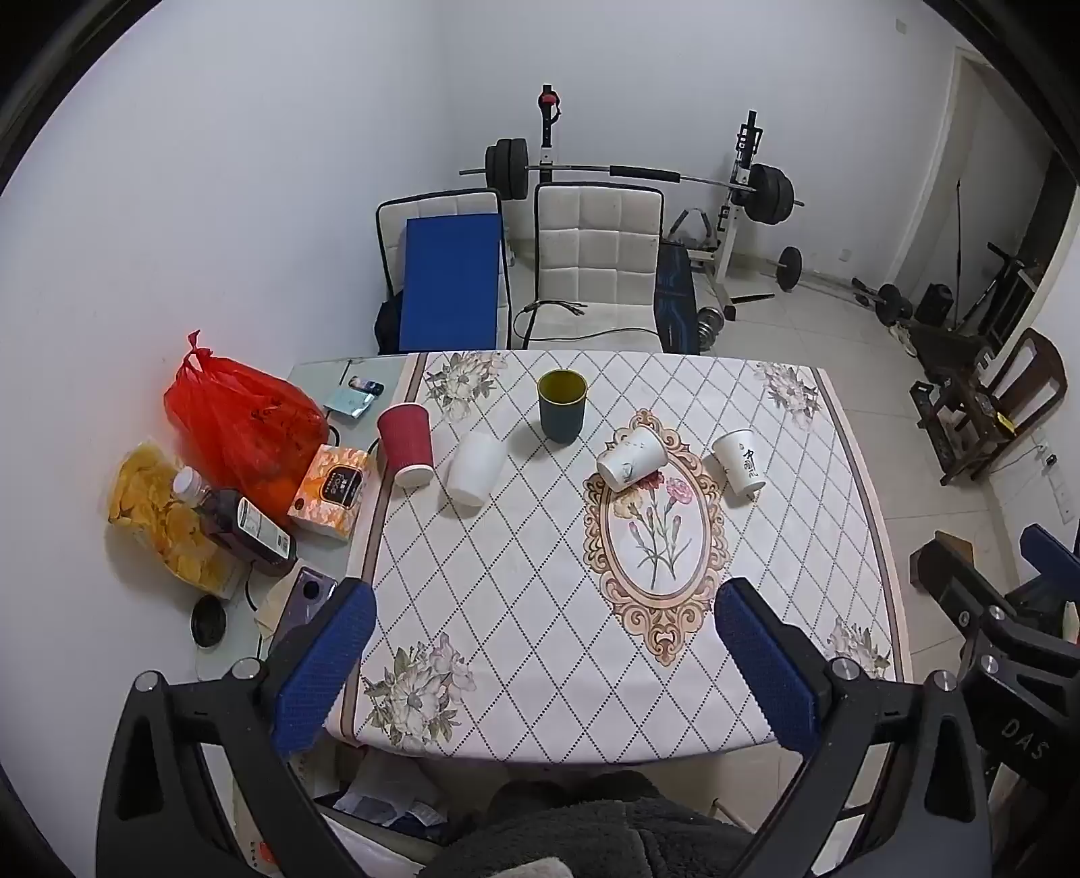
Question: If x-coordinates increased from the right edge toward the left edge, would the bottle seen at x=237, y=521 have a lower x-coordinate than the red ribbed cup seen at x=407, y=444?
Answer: no

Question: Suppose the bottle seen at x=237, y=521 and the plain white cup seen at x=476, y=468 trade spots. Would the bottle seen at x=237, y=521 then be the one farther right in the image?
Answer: yes

